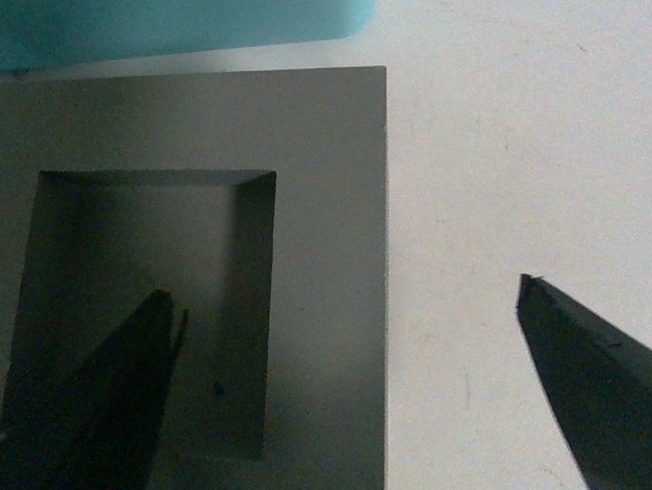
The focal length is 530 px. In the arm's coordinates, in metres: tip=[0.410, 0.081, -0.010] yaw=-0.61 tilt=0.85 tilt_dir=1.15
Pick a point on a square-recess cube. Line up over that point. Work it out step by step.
Square-recess cube: pixel (334, 186)
Going straight down, the gripper lands at: (322, 297)
Error right in the picture ≈ 0.003 m
Error up in the picture ≈ 0.019 m
Picture right, in the arm's axes = (cos(yaw), sin(yaw)) = (cos(-0.61), sin(-0.61)) = (0.820, -0.573)
Picture up, in the arm's axes = (-sin(yaw), cos(yaw)) = (0.573, 0.820)
Move = error right × picture right + error up × picture up = 0.003 × (0.820, -0.573) + 0.019 × (0.573, 0.820) = (0.013, 0.014) m
Target = tip + move = (0.410, 0.081) + (0.013, 0.014) = (0.423, 0.095) m
Distance to move = √(0.013² + 0.014²) = 0.019 m
Lined up already (within 0.02 m)? 0.019 < 0.02, so yes
